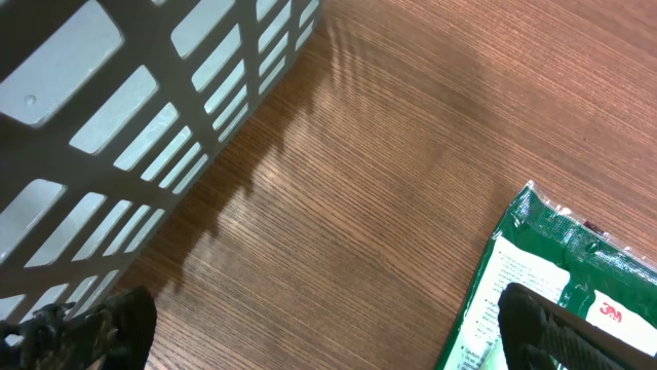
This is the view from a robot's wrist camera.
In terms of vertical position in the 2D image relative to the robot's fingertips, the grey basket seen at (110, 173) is further up.
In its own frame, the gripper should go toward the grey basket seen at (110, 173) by 65 mm left and 32 mm up.
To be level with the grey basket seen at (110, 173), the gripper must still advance 20 mm.
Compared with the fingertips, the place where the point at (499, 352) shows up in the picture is lower.
